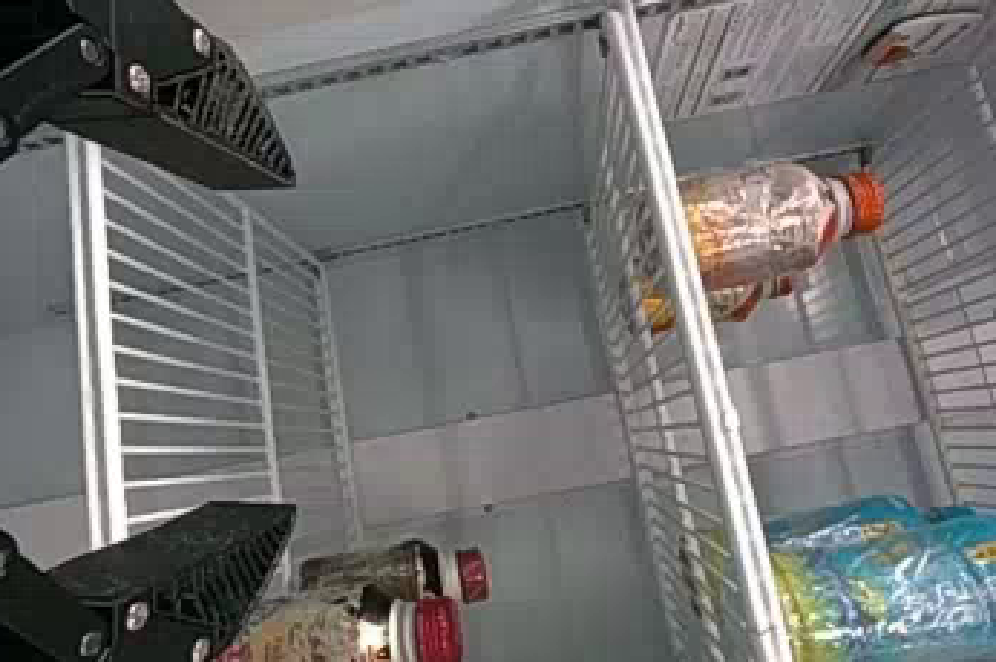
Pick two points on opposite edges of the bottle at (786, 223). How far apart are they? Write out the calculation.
Physical span ≈ 5.9 cm
Endpoints: (778, 166), (793, 272)
Span in pixels = √((793 − 778)² + (272 − 166)²) = 107 px
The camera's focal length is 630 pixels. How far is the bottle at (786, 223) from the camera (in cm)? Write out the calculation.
Distance = focal length × physical span / span in pixels = 630 × 5.9 / 107 = 34.7 cm
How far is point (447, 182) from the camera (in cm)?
53.0
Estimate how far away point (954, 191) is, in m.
0.539
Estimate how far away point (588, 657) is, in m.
0.591
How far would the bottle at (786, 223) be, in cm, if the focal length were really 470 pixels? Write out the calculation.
Distance = focal length × physical span / span in pixels = 470 × 5.9 / 107 = 25.9 cm
